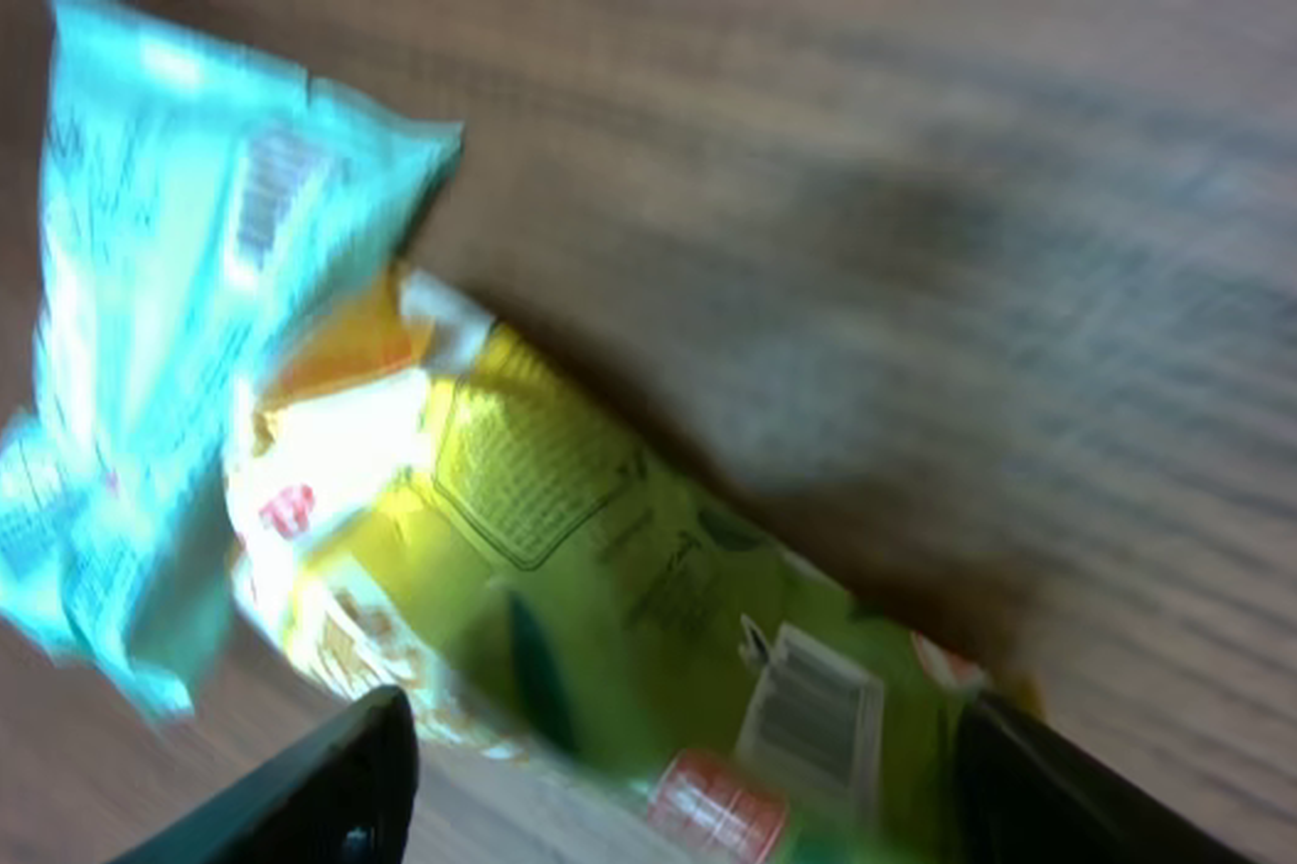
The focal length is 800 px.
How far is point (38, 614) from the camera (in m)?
0.154
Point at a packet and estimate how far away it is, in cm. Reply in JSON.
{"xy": [235, 180], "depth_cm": 14.7}
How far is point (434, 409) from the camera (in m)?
0.107
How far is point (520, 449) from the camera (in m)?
0.105
